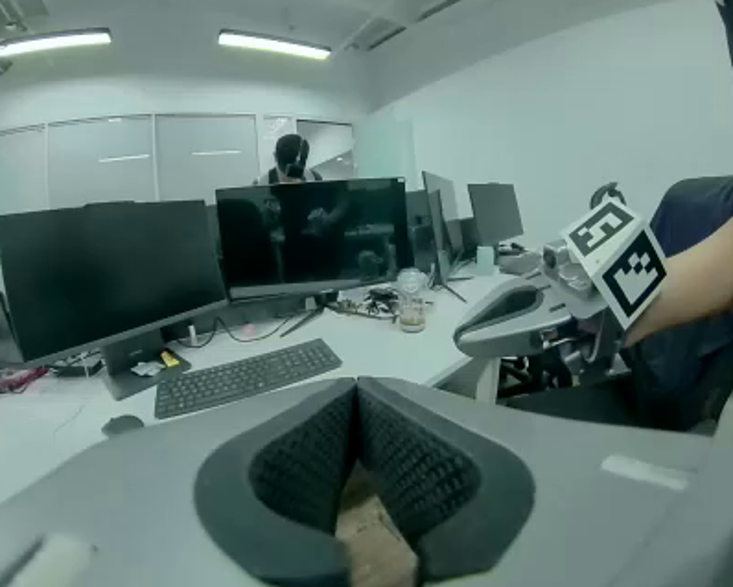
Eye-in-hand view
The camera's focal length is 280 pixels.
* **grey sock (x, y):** Not visible
* **keyboard (x, y):** column 247, row 378
